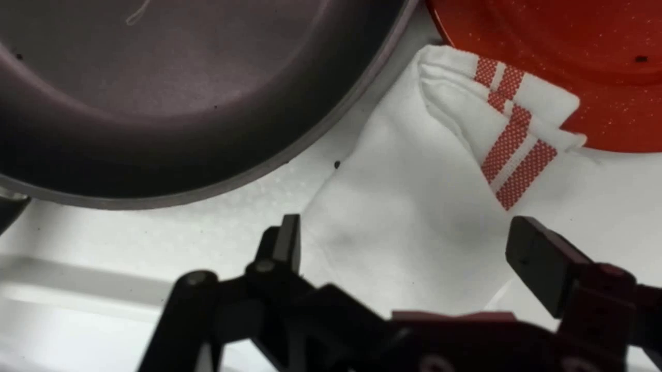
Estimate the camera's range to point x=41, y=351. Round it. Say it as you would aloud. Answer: Twenty-nine centimetres.
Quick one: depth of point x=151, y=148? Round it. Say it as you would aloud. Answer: Twenty-three centimetres.
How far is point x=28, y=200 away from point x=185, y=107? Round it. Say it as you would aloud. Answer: Eleven centimetres.
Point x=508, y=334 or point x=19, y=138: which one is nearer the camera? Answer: Point x=508, y=334.
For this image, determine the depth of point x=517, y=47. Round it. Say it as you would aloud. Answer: Twenty-one centimetres.
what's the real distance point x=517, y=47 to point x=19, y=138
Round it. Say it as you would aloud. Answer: Twenty-nine centimetres.
